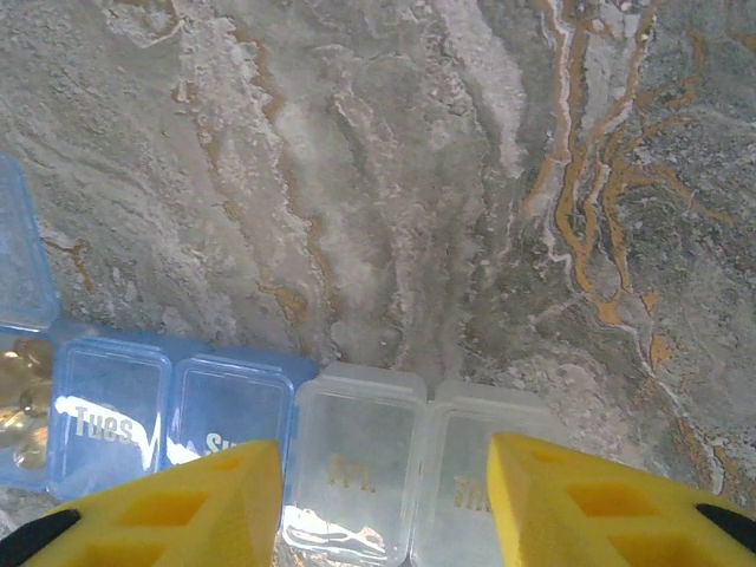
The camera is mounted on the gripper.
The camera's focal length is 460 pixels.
- tool tip to the pill organizer seen at <352, 481>: 1 cm
